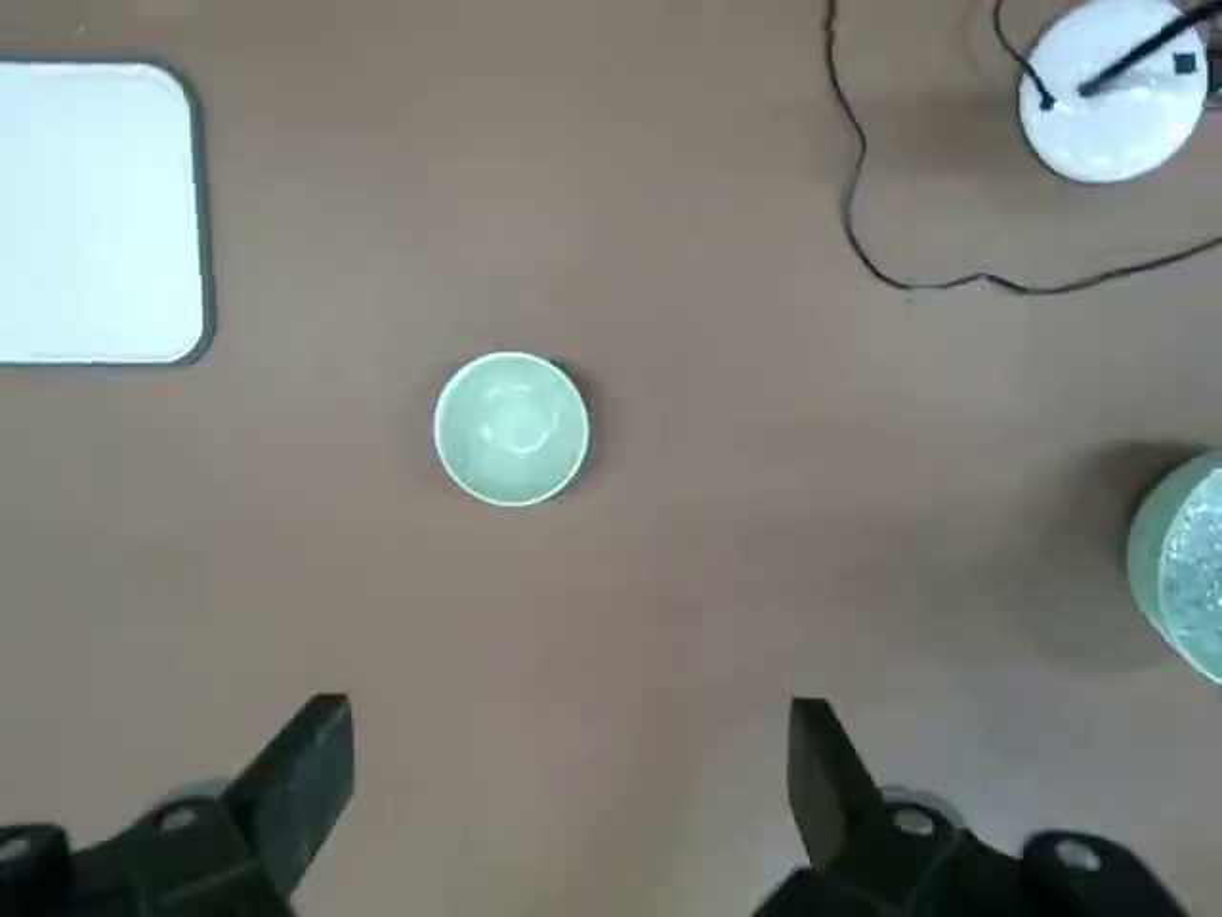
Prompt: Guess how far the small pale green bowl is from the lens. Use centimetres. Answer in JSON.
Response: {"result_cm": 63}

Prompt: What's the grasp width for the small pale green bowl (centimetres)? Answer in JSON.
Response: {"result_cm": 12}

